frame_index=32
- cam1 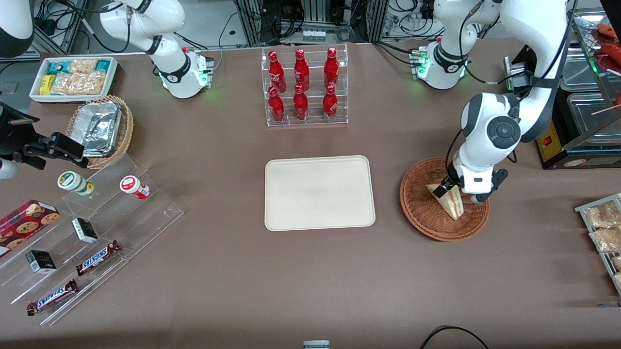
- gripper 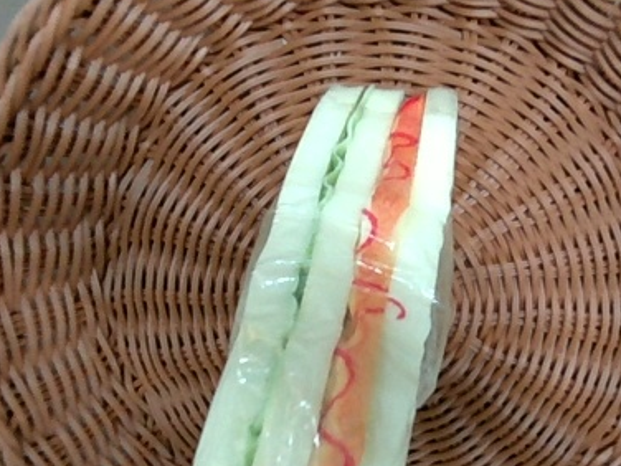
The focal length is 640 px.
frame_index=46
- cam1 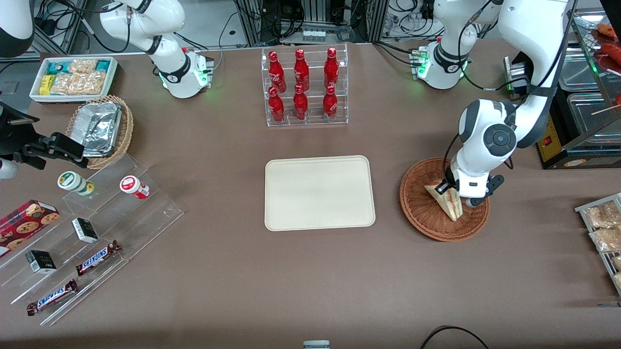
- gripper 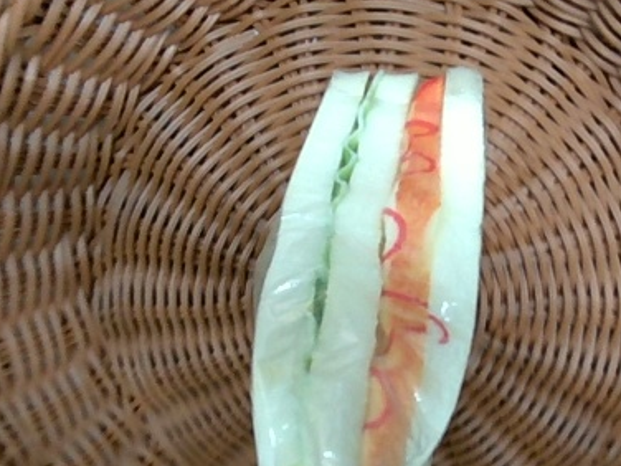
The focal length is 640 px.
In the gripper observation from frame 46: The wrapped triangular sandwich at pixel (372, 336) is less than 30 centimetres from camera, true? yes
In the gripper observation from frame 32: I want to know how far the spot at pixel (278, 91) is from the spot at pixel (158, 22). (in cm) 5 centimetres
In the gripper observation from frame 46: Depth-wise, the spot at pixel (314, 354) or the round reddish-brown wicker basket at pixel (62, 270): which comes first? the spot at pixel (314, 354)
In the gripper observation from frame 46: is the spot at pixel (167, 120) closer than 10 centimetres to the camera no
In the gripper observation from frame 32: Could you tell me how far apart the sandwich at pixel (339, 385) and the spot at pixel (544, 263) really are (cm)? 11 centimetres
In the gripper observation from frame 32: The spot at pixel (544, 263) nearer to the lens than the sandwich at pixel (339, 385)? no
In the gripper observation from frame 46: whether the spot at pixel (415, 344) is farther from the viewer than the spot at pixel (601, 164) no
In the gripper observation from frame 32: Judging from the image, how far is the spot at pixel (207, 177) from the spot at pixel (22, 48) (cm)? 7 centimetres
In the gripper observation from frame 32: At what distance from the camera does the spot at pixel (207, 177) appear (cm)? 26 centimetres
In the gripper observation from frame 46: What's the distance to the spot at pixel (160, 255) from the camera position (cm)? 25 centimetres
